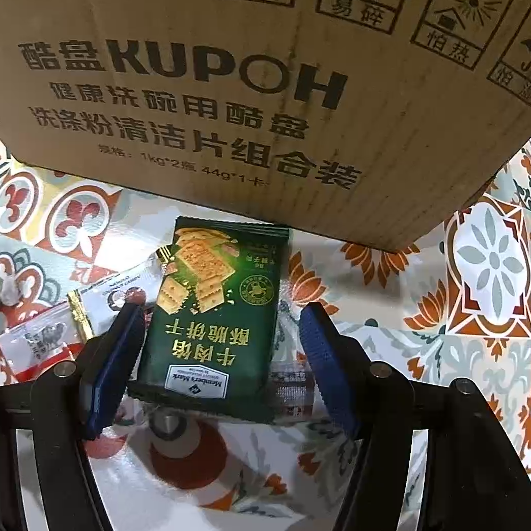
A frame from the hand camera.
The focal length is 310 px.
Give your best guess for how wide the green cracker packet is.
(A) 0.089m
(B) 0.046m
(B) 0.046m
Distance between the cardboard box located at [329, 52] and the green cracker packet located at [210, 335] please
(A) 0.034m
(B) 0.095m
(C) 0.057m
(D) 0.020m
(B) 0.095m
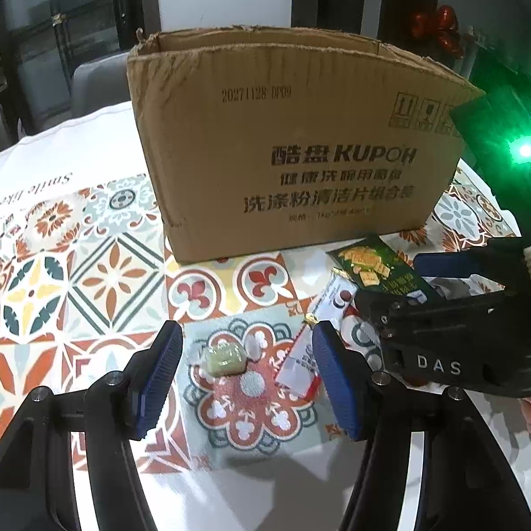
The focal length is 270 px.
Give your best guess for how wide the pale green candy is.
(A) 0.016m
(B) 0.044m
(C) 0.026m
(C) 0.026m
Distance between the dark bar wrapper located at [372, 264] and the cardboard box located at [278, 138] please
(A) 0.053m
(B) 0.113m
(B) 0.113m
